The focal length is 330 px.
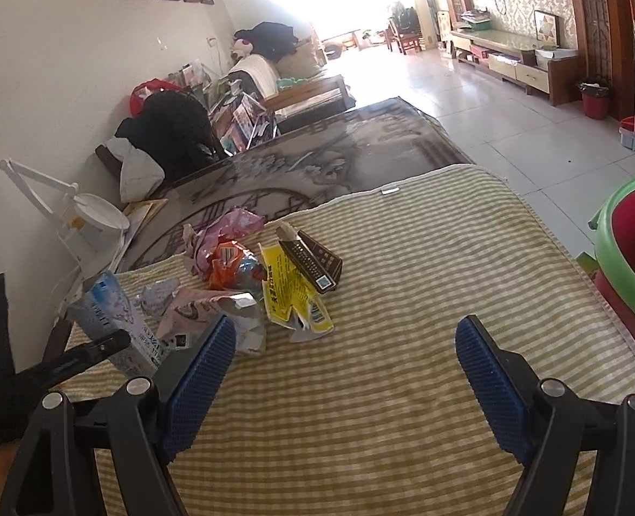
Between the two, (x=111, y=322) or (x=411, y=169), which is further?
(x=411, y=169)

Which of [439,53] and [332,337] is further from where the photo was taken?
[439,53]

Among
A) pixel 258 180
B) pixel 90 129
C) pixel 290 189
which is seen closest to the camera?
pixel 290 189

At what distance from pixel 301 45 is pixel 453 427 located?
371.0 cm

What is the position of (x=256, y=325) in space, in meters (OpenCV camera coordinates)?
(-0.061, 0.068, 0.329)

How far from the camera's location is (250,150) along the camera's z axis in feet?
2.676

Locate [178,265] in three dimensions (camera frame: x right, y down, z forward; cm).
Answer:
(-23.6, 1.6, 53.2)

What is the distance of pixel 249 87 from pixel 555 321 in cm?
220.4

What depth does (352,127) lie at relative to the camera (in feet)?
2.272

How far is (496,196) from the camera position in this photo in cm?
36.8

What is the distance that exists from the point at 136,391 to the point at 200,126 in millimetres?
1092

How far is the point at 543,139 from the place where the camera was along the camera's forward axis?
162.5 centimetres

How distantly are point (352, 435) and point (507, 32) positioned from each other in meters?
3.721

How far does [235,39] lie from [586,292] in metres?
3.688

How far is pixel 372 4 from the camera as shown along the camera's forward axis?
3.940 meters

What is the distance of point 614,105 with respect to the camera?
1423mm

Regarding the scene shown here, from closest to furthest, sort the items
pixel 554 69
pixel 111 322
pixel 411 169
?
pixel 111 322 → pixel 411 169 → pixel 554 69

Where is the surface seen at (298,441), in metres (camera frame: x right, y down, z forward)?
(-0.019, 0.156, 0.254)

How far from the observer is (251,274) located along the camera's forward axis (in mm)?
358

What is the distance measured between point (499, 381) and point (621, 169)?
6.537 ft

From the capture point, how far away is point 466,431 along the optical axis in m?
0.207

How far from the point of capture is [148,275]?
54.4 cm

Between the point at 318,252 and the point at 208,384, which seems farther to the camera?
the point at 318,252
